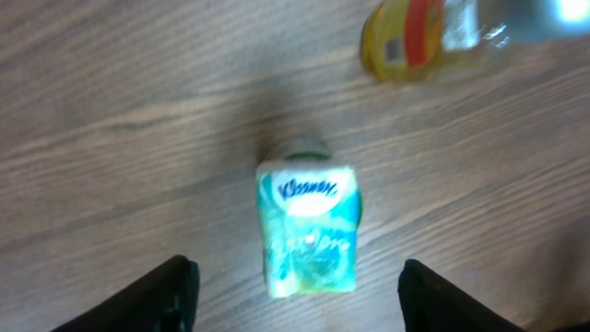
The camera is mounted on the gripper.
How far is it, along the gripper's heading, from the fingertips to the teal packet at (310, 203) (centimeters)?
About 5.8 cm along the axis.

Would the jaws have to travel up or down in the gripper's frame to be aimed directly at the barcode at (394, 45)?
Move the gripper up.

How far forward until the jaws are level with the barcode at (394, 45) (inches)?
Roughly 4.9 in.

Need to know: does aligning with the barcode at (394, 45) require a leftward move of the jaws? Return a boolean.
false

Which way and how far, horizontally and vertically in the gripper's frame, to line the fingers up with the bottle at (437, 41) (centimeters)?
It's 6.6 cm to the right and 6.4 cm up.

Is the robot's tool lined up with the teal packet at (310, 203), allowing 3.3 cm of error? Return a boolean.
true

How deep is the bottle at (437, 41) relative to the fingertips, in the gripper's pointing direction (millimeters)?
79 mm more.

